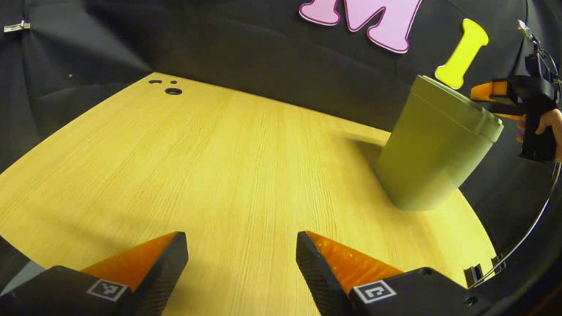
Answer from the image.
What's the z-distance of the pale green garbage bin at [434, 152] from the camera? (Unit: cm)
39.4 cm

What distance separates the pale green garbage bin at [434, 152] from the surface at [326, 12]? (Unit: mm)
498 mm

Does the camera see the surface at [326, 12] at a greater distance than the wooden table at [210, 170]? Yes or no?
yes

